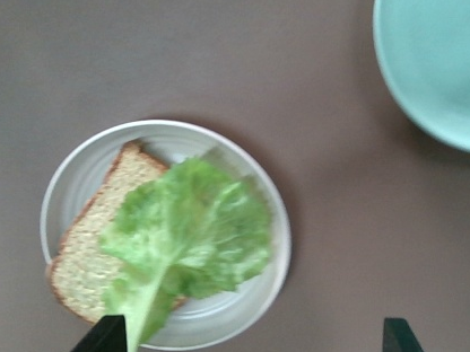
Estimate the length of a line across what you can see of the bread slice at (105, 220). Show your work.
True size ~ 14.4 cm
Opposite edges: (67, 309), (139, 143)
Size in pixels = sqrt((139 - 67)**2 + (309 - 143)**2) = 181 px
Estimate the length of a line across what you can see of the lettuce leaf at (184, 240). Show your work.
True size ~ 14.1 cm
Opposite edges: (106, 305), (251, 186)
Size in pixels = sqrt((251 - 106)**2 + (305 - 186)**2) = 188 px
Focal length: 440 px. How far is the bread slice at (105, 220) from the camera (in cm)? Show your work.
Depth = focal length * true size / size in pixels = 440 * 14.4 / 181 = 35.0 cm
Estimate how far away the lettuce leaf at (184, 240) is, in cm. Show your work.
Depth = focal length * true size / size in pixels = 440 * 14.1 / 188 = 33.0 cm
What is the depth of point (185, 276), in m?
0.34
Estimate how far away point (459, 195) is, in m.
0.36
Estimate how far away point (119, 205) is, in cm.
33.6
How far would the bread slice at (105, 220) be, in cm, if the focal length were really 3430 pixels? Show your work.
Depth = focal length * true size / size in pixels = 3430 * 14.4 / 181 = 272.9 cm
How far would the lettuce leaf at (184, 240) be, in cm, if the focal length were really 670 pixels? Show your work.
Depth = focal length * true size / size in pixels = 670 * 14.1 / 188 = 50.2 cm
